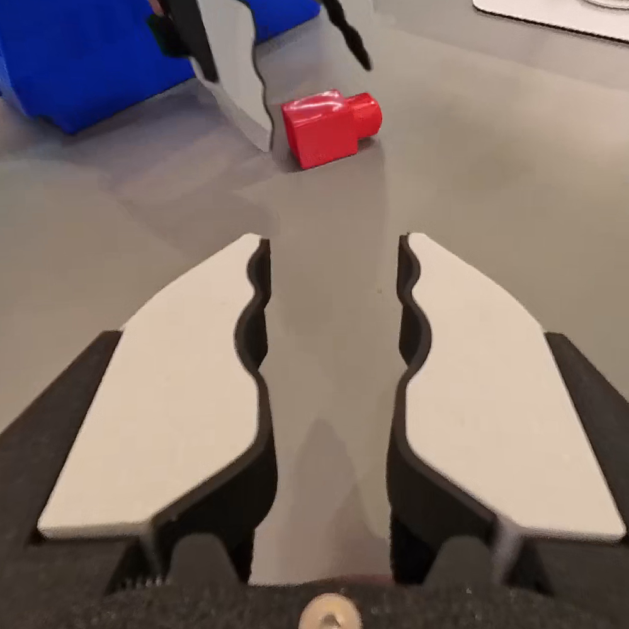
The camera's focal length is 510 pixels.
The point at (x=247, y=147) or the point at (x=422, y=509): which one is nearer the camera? point at (x=422, y=509)
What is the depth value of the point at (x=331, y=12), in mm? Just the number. 284
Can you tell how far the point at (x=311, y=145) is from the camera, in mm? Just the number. 301
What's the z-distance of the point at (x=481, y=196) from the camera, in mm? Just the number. 274
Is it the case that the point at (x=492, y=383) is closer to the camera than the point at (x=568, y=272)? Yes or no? yes
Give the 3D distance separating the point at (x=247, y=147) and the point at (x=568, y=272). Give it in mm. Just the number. 220
